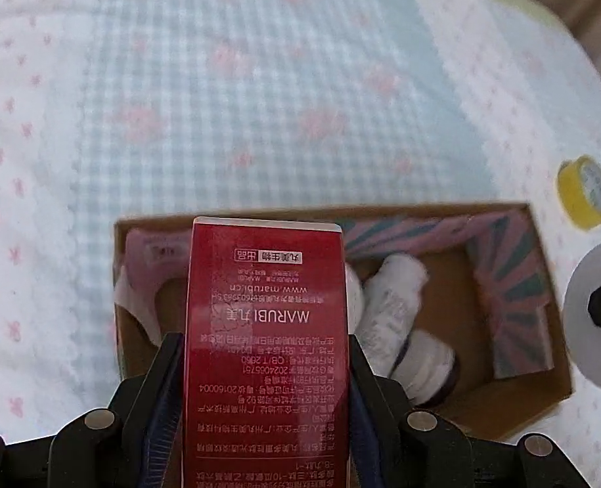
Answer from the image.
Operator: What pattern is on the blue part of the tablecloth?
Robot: The blue part of the tablecloth has a checked gingham pattern with pink flowers.
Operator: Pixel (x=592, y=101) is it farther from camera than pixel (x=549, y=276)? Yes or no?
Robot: yes
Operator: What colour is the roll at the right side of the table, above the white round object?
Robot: The roll is yellow.
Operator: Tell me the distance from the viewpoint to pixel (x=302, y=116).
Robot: It's about 387 mm away.
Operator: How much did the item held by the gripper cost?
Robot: The photo doesn't show a price, so I can't tell how much it cost.
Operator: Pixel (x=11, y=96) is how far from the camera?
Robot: Close to 306 mm.
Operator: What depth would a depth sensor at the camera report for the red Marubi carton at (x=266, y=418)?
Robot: It's roughly 91 mm from the lens.
